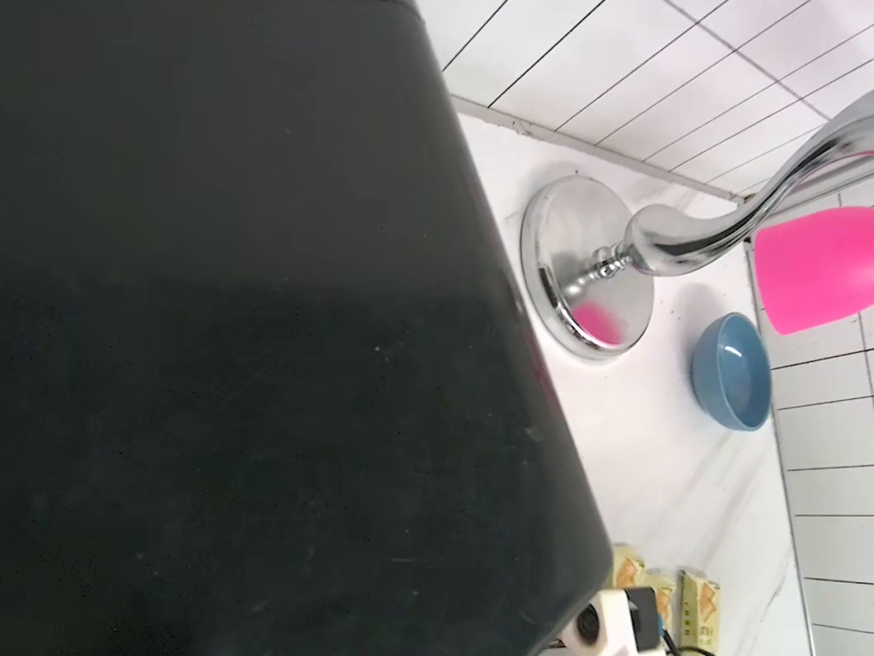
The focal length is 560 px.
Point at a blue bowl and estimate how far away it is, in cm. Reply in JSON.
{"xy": [730, 373], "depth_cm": 61.7}
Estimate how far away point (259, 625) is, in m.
0.119
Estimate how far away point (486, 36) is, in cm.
39.0
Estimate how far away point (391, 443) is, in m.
0.148
